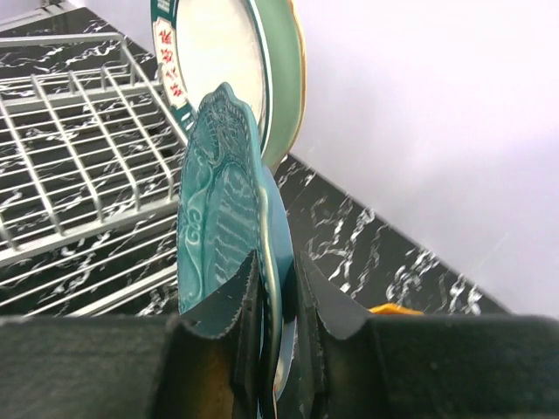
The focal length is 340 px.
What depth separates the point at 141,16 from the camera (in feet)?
2.11

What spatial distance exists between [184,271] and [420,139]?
0.43 m

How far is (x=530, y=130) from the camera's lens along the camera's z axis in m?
0.44

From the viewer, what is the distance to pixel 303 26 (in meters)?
0.50

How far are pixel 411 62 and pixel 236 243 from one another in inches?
15.95

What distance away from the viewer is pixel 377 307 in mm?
556

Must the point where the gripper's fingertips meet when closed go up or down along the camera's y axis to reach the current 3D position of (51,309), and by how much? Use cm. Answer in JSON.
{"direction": "down", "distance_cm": 9.6}

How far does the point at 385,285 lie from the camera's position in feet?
1.94

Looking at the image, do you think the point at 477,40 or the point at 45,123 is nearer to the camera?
the point at 477,40

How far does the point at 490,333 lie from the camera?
3.3 cm

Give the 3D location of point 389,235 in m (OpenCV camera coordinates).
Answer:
(0.206, 0.042, 0.659)

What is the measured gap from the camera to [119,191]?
1.689 ft

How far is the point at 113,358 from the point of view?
0.03 meters

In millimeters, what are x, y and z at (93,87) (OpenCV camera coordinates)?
(-336, -222, 600)

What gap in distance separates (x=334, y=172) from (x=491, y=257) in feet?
1.05

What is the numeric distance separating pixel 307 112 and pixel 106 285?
41.6 centimetres

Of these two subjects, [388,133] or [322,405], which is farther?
[388,133]

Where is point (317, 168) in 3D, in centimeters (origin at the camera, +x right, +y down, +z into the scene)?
(6.8, -8.8, 67.6)

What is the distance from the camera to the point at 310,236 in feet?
1.95

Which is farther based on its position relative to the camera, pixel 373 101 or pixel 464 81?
pixel 373 101

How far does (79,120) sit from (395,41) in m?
0.50

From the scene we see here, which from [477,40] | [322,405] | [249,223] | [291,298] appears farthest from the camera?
[477,40]

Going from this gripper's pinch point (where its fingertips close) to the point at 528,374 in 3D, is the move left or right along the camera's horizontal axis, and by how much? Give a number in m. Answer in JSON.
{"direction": "right", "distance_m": 0.024}

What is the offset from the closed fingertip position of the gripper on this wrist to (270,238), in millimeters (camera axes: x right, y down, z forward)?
(-3, -10, -29)

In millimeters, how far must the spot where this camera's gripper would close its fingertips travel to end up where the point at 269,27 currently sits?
164

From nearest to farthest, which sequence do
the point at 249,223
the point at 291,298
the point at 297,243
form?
the point at 291,298
the point at 249,223
the point at 297,243

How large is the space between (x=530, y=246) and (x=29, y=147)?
2.624 ft
